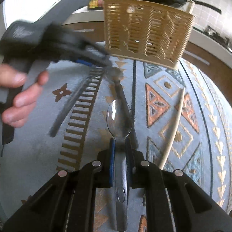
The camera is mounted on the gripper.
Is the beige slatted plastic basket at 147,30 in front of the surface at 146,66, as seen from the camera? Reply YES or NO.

YES

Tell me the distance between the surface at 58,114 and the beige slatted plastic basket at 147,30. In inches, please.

8.6

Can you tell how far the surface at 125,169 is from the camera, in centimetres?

10.8

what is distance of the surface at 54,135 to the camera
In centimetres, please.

13.5

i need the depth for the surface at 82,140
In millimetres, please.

134

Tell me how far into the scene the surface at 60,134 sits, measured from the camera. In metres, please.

0.137

